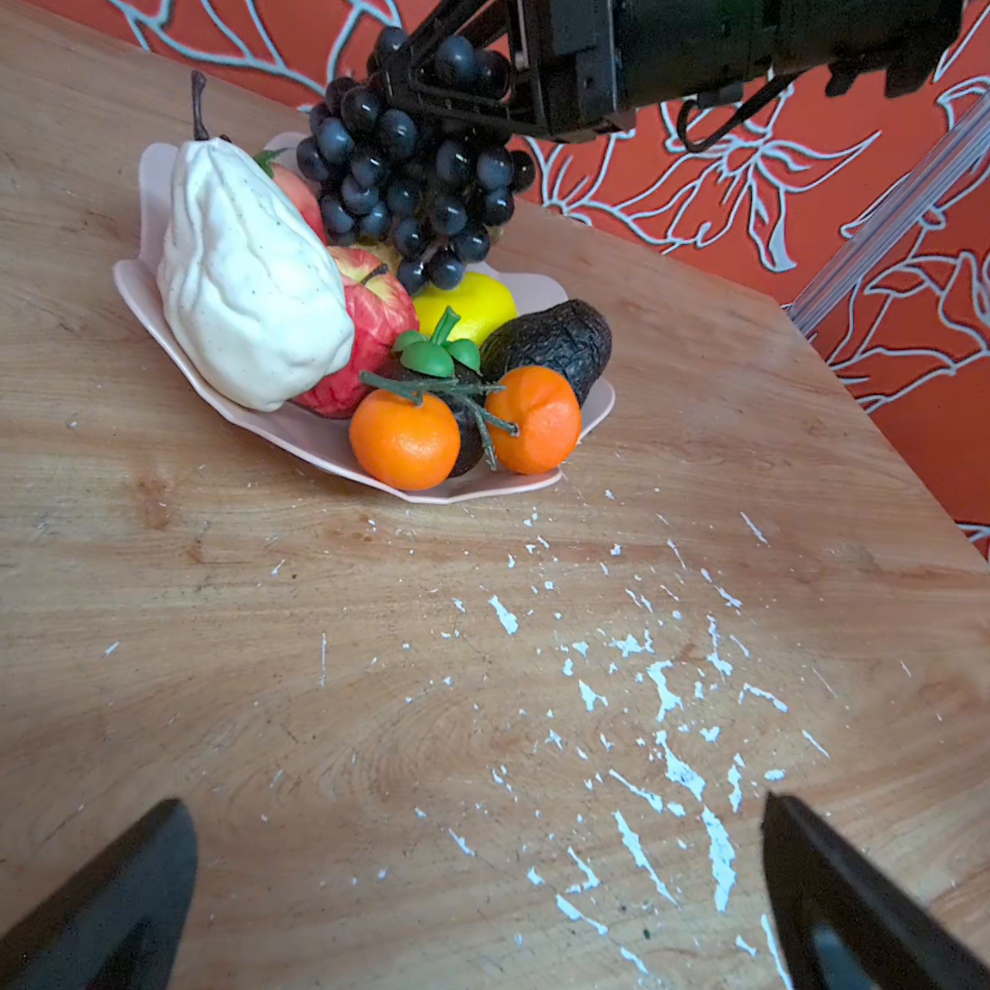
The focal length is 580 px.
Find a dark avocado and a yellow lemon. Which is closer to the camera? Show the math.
Dark avocado: at (562, 338), depth ≈ 27.8 cm
Yellow lemon: at (482, 298), depth ≈ 31.4 cm
Compare the depths: 27.8 < 31.4
Closer: dark avocado
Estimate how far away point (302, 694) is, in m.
0.222
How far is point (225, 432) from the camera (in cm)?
27.9
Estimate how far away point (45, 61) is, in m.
0.395
